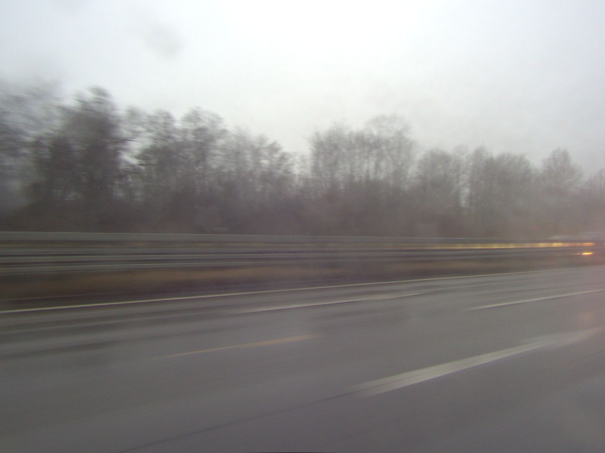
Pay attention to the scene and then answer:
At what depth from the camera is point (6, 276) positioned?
25.7 feet

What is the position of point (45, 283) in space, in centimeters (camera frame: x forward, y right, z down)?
(766, -538, 114)

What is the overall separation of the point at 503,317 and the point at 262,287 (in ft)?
18.4

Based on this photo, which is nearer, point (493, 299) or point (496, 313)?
point (496, 313)

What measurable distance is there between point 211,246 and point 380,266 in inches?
216

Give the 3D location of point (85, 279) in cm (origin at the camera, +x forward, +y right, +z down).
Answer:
(774, -457, 107)

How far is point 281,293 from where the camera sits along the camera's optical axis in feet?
33.2

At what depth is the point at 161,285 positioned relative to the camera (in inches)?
335

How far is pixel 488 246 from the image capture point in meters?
16.8

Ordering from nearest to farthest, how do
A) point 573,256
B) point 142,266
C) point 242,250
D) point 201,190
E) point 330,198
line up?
point 142,266 → point 242,250 → point 573,256 → point 201,190 → point 330,198

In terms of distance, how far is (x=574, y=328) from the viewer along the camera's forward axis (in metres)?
5.87

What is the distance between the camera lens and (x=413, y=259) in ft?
47.4

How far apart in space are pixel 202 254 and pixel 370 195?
142ft

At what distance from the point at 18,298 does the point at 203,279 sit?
11.9 feet

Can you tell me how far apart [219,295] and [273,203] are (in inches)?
1166

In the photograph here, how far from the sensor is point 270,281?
32.2 feet

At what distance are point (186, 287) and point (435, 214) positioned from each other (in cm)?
4576

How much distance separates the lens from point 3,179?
29364 millimetres

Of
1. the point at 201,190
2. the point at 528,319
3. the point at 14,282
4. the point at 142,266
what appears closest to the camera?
the point at 528,319

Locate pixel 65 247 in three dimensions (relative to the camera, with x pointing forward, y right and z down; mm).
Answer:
(8180, -5270, 459)

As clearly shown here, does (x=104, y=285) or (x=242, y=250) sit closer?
(x=104, y=285)

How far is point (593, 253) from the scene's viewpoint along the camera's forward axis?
20623 millimetres

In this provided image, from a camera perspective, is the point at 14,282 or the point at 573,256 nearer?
the point at 14,282
